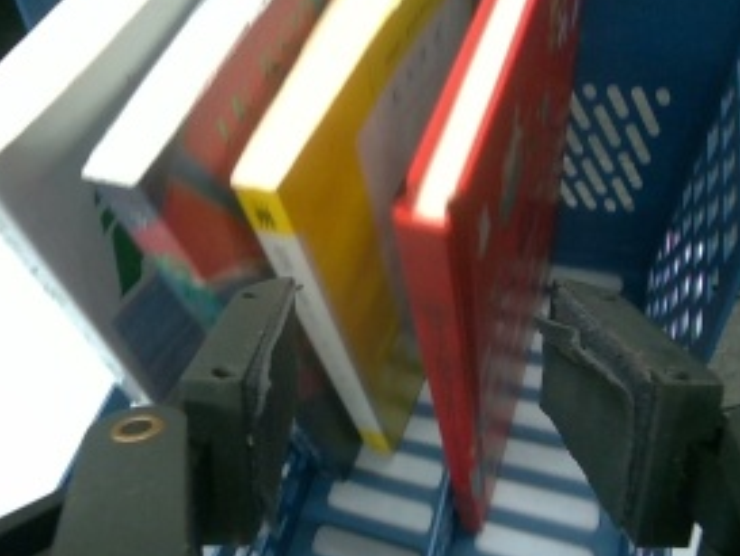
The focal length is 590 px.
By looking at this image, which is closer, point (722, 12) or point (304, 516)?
point (722, 12)

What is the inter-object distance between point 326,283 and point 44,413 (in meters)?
0.290

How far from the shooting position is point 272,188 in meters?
0.150

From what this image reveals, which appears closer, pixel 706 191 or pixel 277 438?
pixel 277 438

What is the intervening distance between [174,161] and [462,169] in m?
0.067

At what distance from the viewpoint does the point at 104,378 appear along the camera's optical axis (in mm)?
391

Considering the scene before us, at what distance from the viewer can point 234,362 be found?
75 millimetres

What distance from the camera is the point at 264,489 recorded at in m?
0.077

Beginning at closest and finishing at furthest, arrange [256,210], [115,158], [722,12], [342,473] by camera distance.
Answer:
[115,158] → [256,210] → [722,12] → [342,473]

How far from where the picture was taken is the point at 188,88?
0.461 feet

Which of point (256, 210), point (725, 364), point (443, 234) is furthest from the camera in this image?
point (725, 364)

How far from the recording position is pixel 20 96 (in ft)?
0.420

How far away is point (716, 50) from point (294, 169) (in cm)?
19.7

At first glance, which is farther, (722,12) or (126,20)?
(722,12)

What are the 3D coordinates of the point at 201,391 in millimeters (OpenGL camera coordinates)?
(-20, -14, -71)

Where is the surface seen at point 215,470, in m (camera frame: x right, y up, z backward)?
(-0.019, -0.024, -0.073)

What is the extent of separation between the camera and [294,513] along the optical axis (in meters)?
0.312

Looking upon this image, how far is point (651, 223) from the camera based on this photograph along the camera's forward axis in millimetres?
337

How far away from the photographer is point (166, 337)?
8.36 inches

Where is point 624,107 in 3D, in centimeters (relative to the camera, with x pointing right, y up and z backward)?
(12.1, 8.1, -28.1)

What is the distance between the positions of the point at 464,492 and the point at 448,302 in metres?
0.142

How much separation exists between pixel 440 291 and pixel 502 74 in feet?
0.160

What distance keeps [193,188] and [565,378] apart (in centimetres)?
9.8
